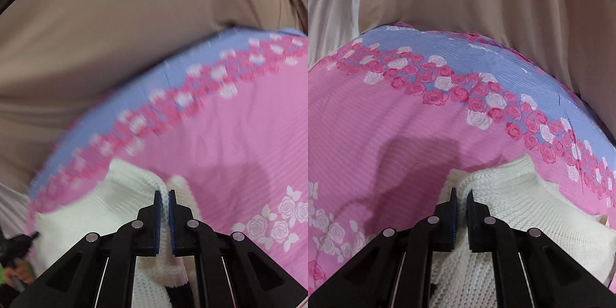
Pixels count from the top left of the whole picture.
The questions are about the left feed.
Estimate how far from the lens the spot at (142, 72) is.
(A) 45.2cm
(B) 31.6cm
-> (A) 45.2cm
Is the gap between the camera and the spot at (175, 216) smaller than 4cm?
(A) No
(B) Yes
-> (A) No
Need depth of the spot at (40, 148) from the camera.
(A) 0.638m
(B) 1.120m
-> (A) 0.638m
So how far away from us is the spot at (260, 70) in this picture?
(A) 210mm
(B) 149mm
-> (A) 210mm
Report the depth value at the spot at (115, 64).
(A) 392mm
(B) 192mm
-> (A) 392mm
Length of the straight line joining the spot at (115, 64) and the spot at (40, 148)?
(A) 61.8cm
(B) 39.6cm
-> (A) 61.8cm
